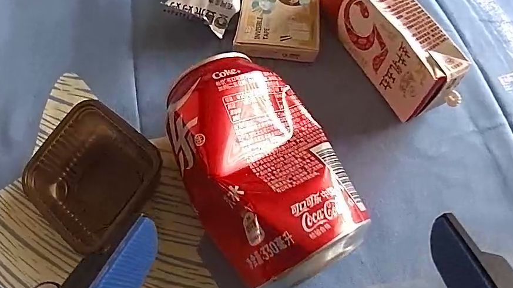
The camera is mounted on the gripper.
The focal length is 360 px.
Q1. width of the red coca-cola can?
(a) 13.8 cm
(b) 2.0 cm
(c) 7.2 cm
(d) 3.7 cm
A1. (c) 7.2 cm

Q2. I want to know how far the red coca-cola can is from the camera.
(a) 14.6 cm
(b) 25.0 cm
A2. (a) 14.6 cm

